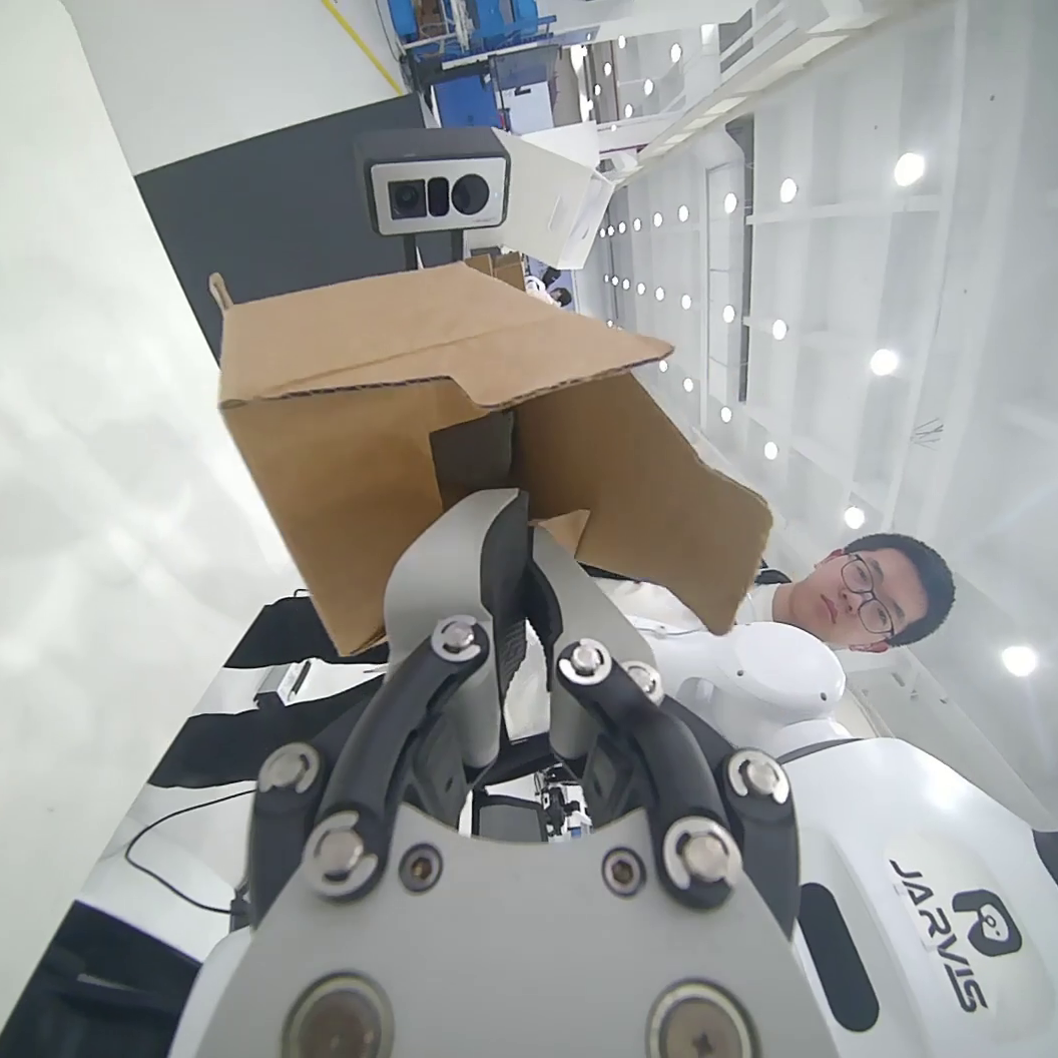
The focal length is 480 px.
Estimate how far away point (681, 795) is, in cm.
6.6
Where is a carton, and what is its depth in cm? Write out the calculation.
Position in the image: (367, 451)
Edges: (248, 470), (686, 440)
Size in the image = √((686 − 248)² + (470 − 440)²) = 439 px
True size ≈ 9.7 cm
Depth = focal length × true size / size in the image = 480 × 9.7 / 439 = 10.6 cm
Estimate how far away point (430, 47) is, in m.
4.647
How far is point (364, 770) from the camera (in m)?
0.069
